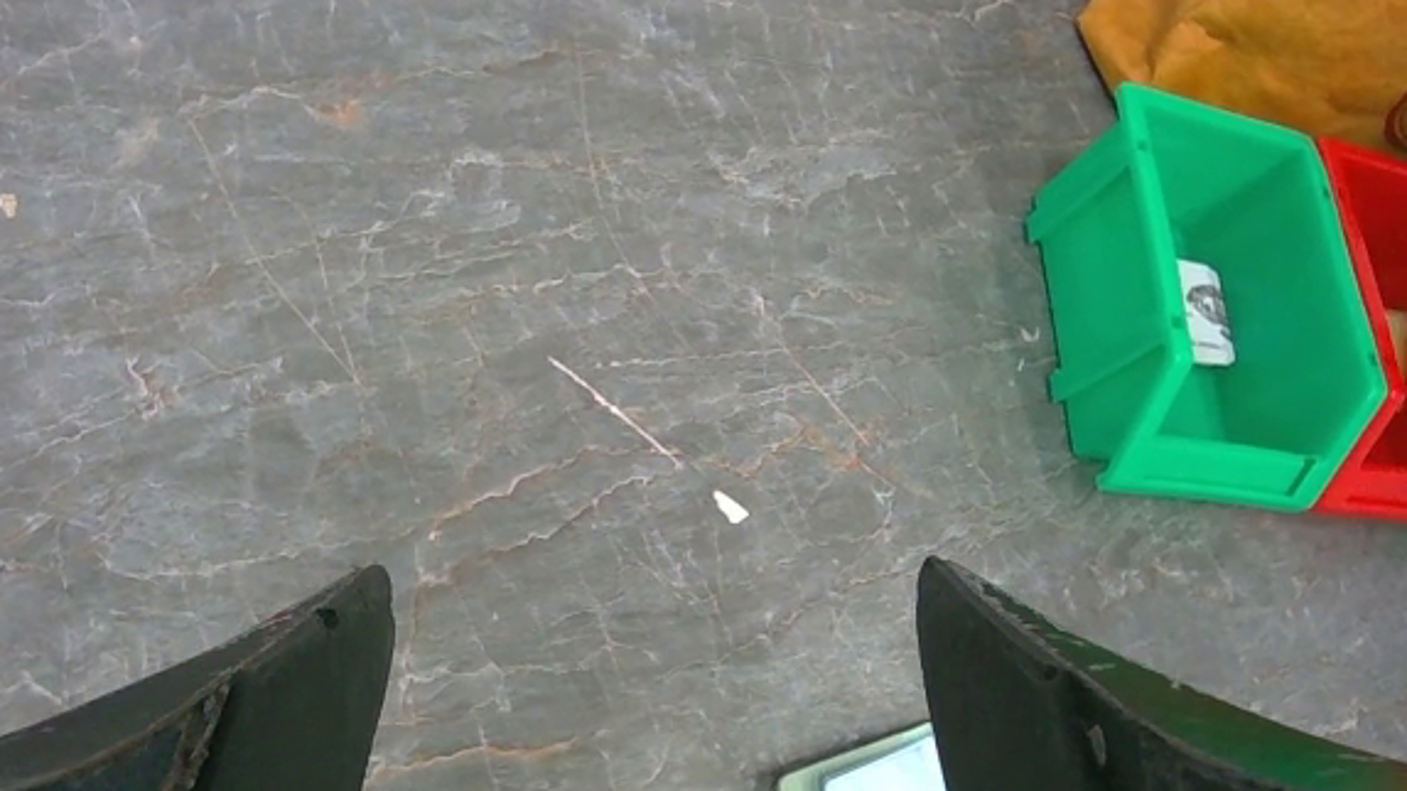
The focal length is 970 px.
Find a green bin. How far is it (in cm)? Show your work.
Position in the image: (1216, 187)
Edge pixels: (1174, 96), (1235, 502)
Size in pixels = √((1235 - 1174)² + (502 - 96)²) = 411 px
Physical size ≈ 18.9 cm
Distance = focal length · physical size / size in pixels = 970 · 18.9 / 411 = 44.6 cm
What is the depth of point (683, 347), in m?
0.410
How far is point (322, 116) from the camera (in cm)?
39.2
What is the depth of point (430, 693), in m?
0.333
